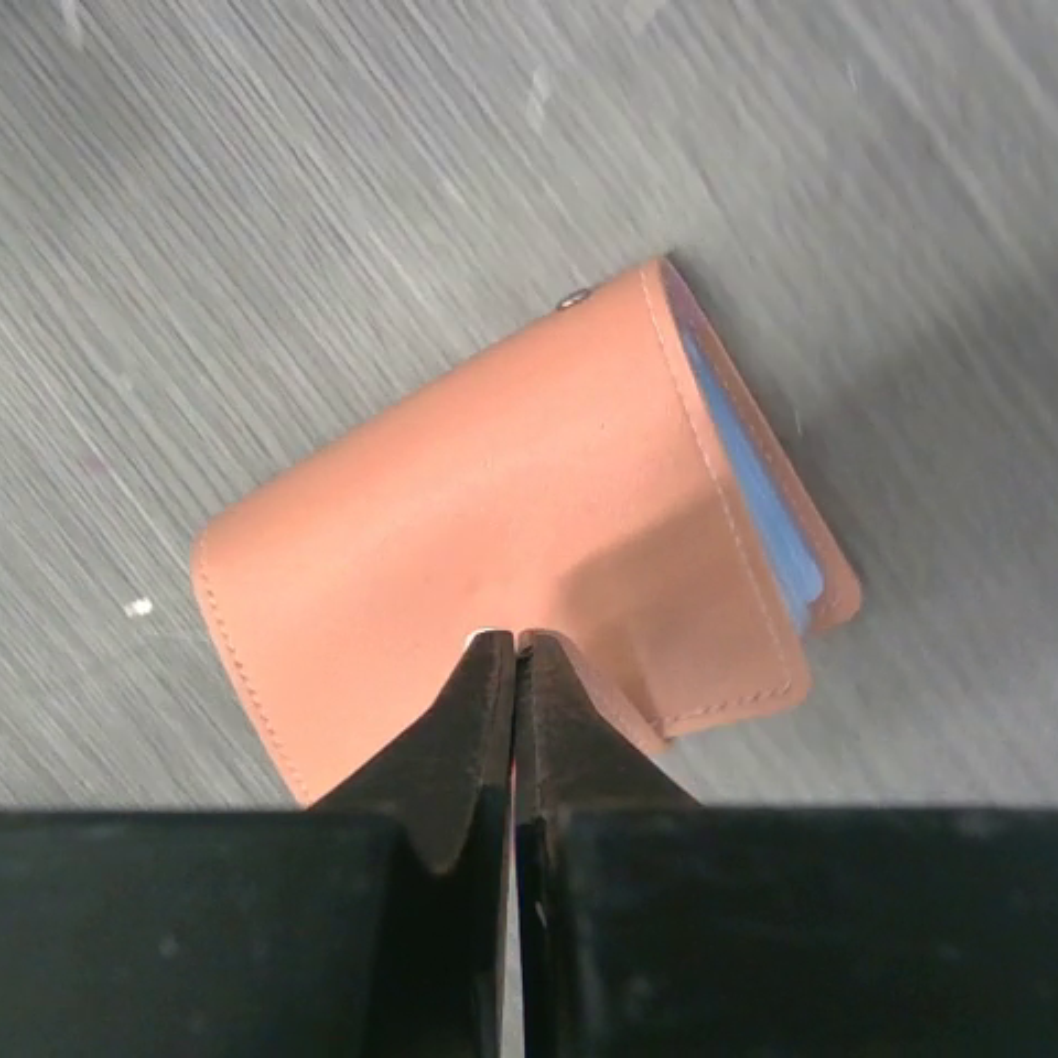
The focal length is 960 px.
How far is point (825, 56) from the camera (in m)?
0.15
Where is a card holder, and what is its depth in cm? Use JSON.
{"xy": [571, 501], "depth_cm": 15.6}
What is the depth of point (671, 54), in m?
0.16
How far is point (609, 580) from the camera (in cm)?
15.6
